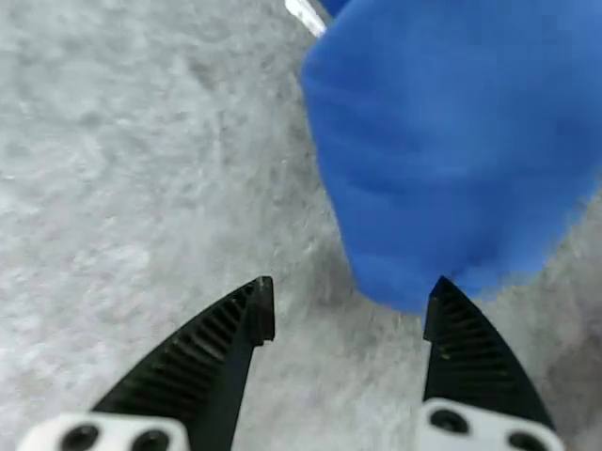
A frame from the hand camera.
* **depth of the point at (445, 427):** 7 cm
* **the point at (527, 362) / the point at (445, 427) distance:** 13 cm
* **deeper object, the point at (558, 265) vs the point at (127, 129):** The point at (558, 265)
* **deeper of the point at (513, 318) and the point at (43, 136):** The point at (513, 318)
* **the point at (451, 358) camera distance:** 9 cm
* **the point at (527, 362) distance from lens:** 18 cm
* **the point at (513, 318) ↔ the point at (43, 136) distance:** 18 cm
